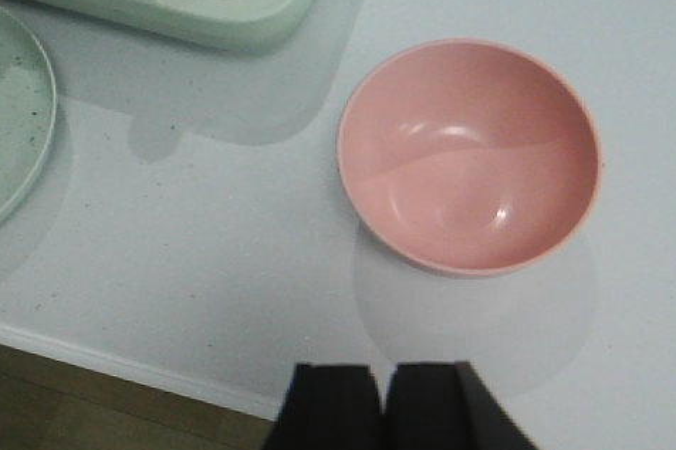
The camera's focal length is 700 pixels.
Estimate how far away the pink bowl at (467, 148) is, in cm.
38.2
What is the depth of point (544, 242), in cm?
35.4
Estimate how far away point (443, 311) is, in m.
0.38
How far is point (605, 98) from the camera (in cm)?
43.8
